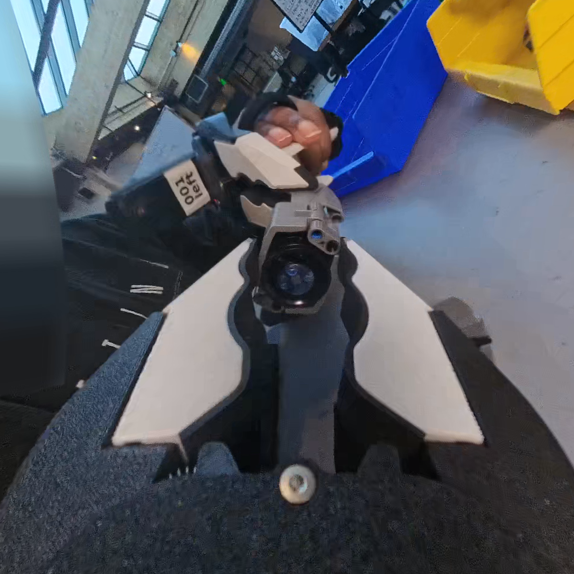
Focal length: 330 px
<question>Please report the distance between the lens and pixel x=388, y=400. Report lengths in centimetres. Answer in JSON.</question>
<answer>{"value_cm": 6.9}</answer>
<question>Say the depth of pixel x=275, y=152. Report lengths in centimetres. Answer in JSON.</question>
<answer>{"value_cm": 18.3}</answer>
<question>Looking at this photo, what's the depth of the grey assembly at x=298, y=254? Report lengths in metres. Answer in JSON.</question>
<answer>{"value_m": 0.132}</answer>
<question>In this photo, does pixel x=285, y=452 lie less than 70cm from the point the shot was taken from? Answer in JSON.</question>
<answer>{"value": true}</answer>
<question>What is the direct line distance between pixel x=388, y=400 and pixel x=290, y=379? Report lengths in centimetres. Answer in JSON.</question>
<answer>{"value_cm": 34.1}</answer>
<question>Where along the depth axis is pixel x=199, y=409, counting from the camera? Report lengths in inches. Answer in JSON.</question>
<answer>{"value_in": 2.7}</answer>
